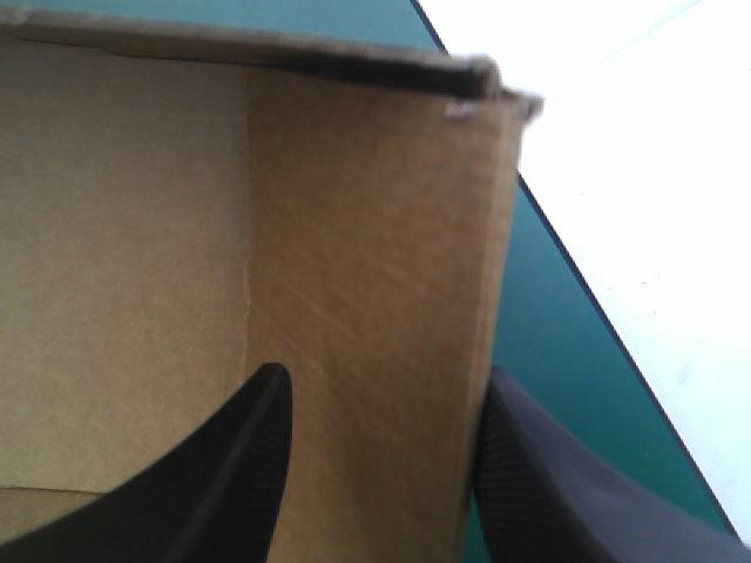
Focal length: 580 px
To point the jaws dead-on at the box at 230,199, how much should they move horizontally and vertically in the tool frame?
4.9 centimeters left, 2.2 centimeters up

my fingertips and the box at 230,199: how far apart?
roughly 9.9 centimeters

